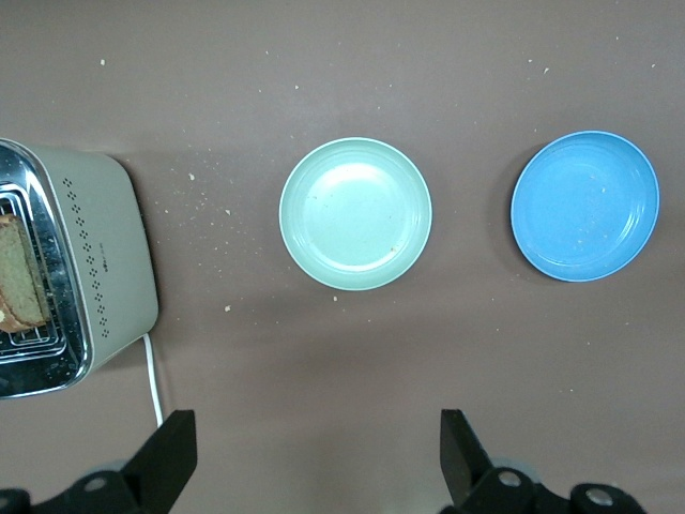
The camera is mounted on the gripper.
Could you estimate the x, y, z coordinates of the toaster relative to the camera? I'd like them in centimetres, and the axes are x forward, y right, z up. 40.7, -27.1, 6.2
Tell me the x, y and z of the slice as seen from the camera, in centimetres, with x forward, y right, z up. 37.0, -29.1, -3.2
